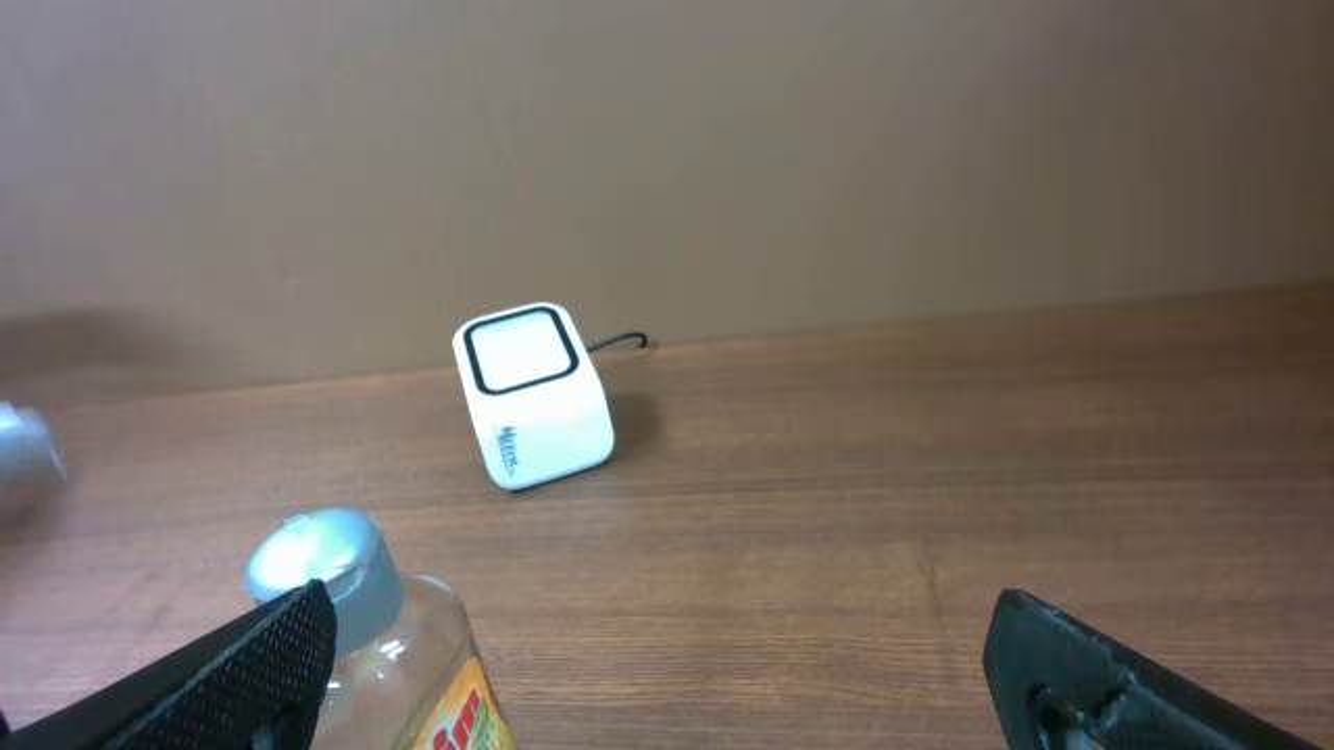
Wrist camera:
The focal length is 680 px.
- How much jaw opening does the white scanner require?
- Approximately 8.8 centimeters.
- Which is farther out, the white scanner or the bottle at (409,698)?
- The white scanner.
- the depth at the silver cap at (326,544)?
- Approximately 16.0 centimeters.
